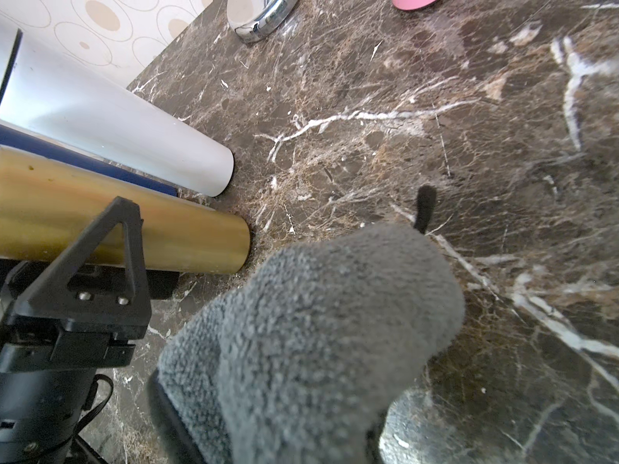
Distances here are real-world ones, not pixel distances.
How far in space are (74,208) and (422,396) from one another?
251mm

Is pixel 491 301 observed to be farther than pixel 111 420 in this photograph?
No

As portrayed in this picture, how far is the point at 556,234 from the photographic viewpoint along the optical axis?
5.98 inches

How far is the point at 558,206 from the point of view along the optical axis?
0.504 feet

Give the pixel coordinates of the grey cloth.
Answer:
(331,321)

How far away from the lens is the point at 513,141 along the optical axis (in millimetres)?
171

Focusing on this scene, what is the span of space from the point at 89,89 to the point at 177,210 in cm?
11.2

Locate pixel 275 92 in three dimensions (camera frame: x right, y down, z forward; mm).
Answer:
(-42, -157, 310)

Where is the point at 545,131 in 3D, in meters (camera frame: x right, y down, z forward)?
(0.143, -0.057, 0.163)

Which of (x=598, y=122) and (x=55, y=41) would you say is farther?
(x=55, y=41)

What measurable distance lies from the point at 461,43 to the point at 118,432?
0.586 meters

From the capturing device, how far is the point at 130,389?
1.205 ft

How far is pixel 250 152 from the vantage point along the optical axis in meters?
0.314

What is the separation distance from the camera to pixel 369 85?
0.239m

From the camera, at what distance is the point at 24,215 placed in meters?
0.143

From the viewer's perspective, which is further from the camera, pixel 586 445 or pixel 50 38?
pixel 50 38

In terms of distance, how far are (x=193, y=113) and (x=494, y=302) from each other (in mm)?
450

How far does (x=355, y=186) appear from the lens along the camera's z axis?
0.744 ft
